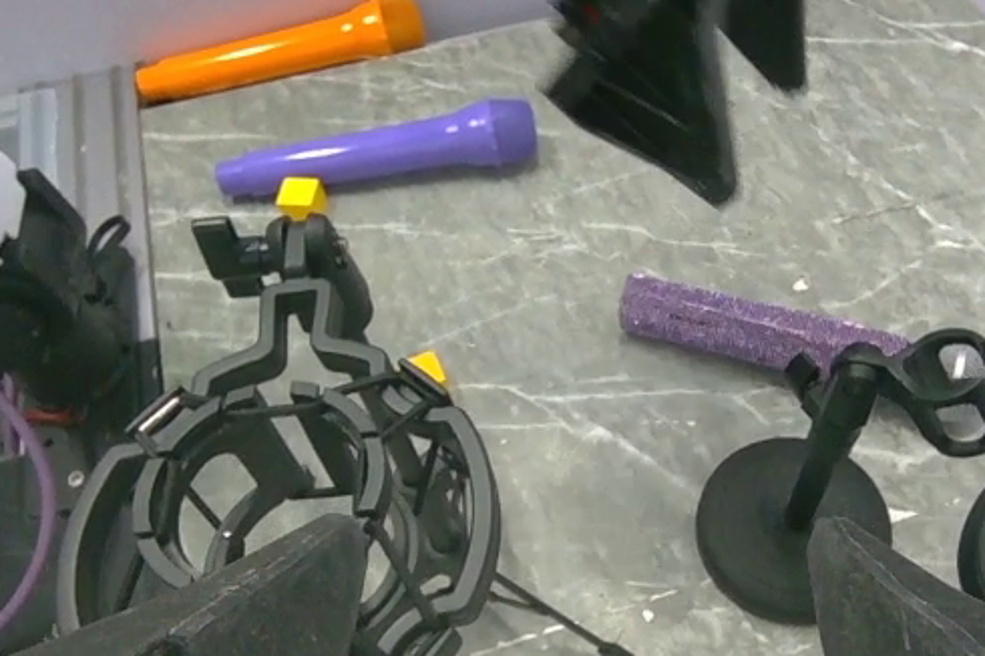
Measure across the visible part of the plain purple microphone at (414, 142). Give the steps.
True span: about 23.3 cm
Edges: (216, 168), (534, 128)
Apparent span = sqrt((534 - 216)^2 + (168 - 128)^2) = 321 px
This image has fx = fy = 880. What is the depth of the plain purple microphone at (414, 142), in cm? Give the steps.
Depth = focal length * true span / apparent span = 880 * 23.3 / 321 = 63.9 cm
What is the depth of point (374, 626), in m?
0.176
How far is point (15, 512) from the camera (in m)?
0.526
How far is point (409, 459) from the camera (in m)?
0.199
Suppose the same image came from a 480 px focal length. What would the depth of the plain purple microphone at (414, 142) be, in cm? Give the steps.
Depth = focal length * true span / apparent span = 480 * 23.3 / 321 = 34.8 cm
